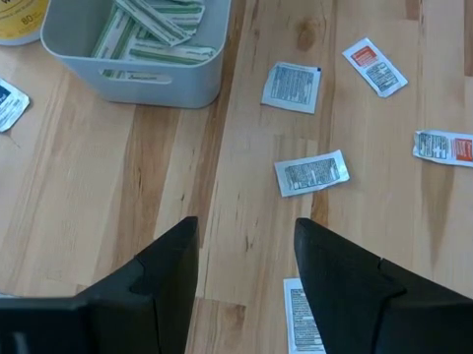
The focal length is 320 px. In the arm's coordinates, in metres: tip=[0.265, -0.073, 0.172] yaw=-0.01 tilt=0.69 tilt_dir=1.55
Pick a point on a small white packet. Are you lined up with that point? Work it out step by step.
Small white packet: at (365, 57)
Going straight down, the gripper lands at: (233, 267)
Offset right in the picture ≈ 0.131 m
Offset up in the picture ≈ 0.198 m
Picture right, in the arm's axes = (cos(yaw), sin(yaw)) = (cos(-0.01), sin(-0.01)) = (1.000, -0.010)
Picture up, in the arm's axes = (-sin(yaw), cos(yaw)) = (0.010, 1.000)
Move = offset right · picture right + offset up · picture up = 0.131 · (1.000, -0.010) + 0.198 · (0.010, 1.000) = (0.133, 0.197) m
Goal = tip + move = (0.265, -0.073) + (0.133, 0.197) = (0.398, 0.124) m
Length of the move = √(0.133² + 0.197²) = 0.238 m
Lined up (within 0.02 m)? 0.238 ≥ 0.02, so no
